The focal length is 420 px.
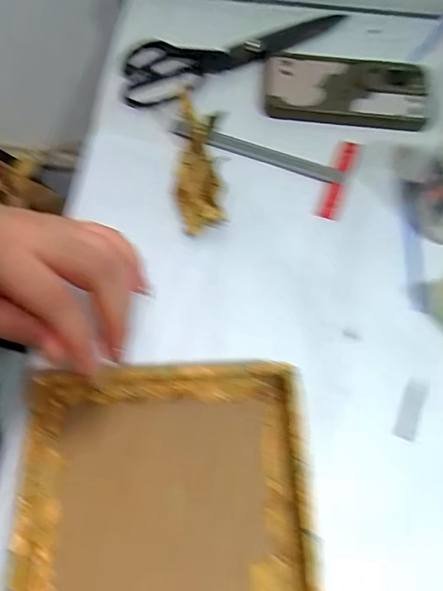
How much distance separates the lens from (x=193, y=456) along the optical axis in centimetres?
27.4

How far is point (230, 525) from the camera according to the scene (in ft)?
0.850

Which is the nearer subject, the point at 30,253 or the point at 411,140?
the point at 30,253

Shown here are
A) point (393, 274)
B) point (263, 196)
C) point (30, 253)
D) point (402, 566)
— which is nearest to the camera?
point (30, 253)

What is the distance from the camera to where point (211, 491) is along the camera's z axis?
0.268 meters

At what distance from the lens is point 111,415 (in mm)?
278

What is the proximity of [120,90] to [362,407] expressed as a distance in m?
0.373

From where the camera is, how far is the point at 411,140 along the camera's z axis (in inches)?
15.61

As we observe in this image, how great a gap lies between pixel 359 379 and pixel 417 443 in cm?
5.7

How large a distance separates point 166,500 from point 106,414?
0.068 m

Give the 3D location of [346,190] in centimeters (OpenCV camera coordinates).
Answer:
(11.2, -9.3, 37.3)

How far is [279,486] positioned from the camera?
0.865ft

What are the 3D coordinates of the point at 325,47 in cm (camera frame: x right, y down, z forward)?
(11.0, -26.3, 45.1)

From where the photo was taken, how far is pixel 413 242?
1.163 feet

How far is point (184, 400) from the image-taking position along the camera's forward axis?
0.924 feet

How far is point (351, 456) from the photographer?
0.290 m

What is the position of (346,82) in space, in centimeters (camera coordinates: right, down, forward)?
(12.0, -20.3, 40.5)

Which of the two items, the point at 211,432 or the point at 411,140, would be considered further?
the point at 411,140

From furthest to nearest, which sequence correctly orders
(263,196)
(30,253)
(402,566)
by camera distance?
1. (263,196)
2. (402,566)
3. (30,253)

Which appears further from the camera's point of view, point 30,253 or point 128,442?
point 128,442

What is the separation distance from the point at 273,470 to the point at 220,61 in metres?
0.381

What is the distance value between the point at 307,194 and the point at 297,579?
29.1cm

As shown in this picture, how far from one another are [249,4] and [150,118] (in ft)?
0.669
